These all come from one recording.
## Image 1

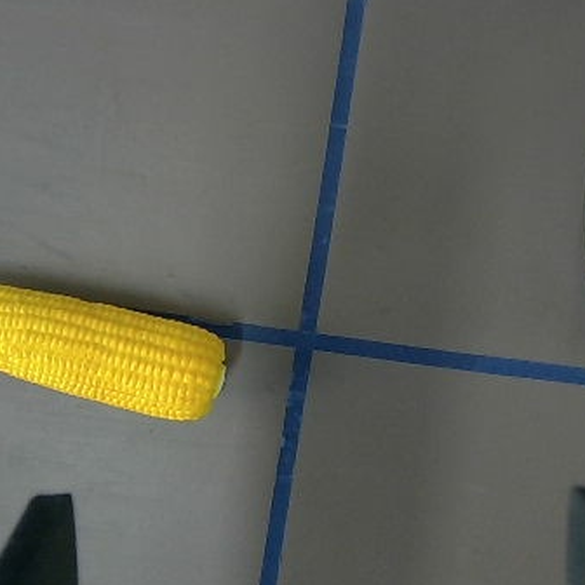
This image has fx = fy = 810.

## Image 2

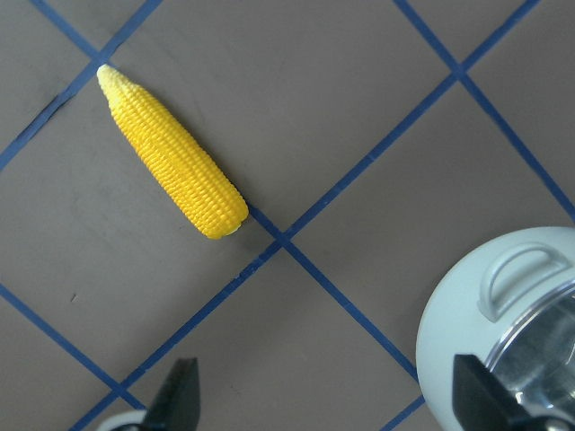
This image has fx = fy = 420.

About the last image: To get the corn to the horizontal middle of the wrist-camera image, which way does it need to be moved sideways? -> right
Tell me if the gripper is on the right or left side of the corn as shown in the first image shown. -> right
